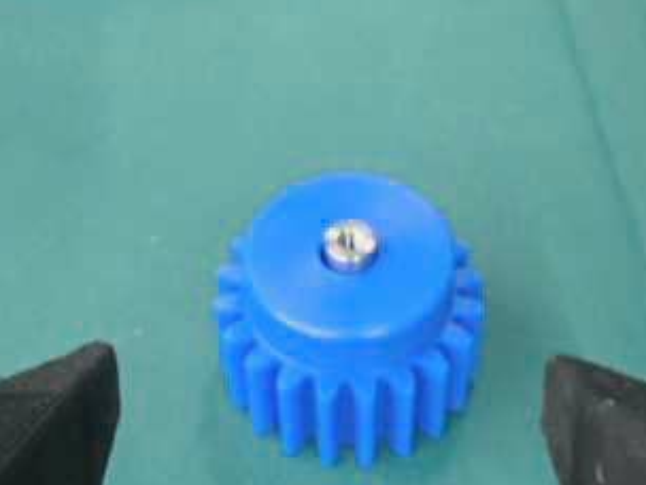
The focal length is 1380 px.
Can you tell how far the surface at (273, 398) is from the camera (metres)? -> Close to 0.326 metres.
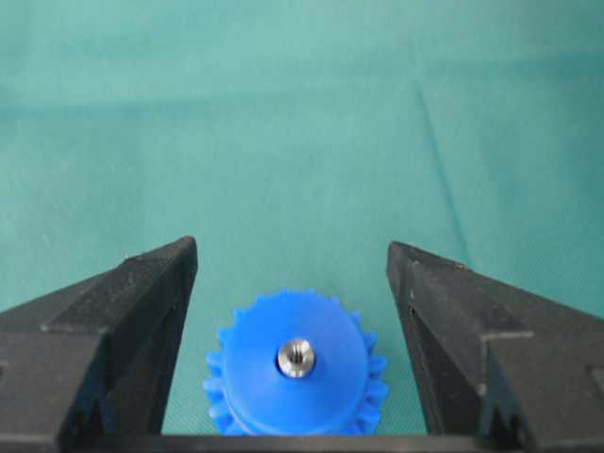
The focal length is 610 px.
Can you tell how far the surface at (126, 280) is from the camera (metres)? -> Close to 0.118 metres.
